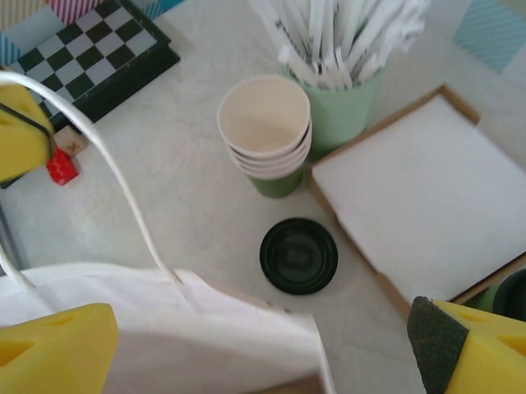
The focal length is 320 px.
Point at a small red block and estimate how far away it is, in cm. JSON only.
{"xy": [62, 171], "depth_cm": 48.2}
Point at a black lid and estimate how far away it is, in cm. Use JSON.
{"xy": [298, 252], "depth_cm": 38.8}
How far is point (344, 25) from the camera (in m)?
0.30
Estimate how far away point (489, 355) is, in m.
0.06
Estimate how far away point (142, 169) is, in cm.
48.4
